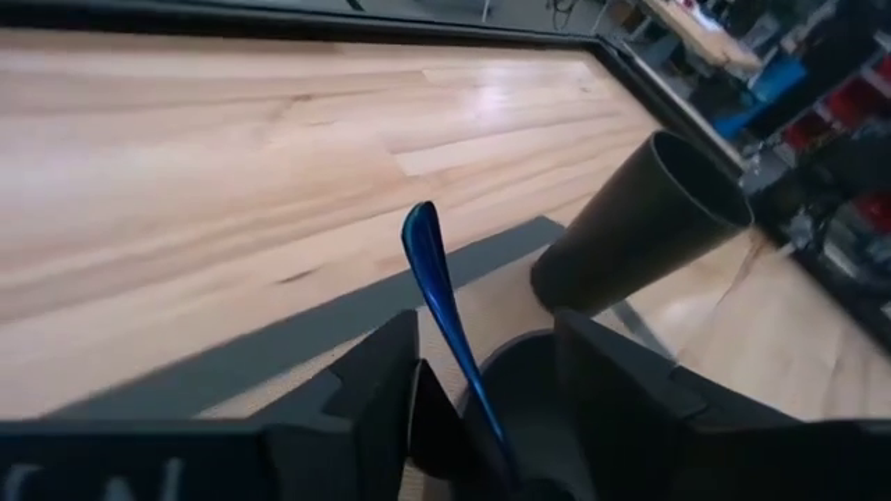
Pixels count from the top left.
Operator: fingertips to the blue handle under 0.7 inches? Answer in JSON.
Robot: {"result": false}
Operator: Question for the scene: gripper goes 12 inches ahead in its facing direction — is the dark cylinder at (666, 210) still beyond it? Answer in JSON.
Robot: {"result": false}
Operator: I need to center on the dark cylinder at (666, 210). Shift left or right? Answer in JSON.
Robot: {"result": "right"}
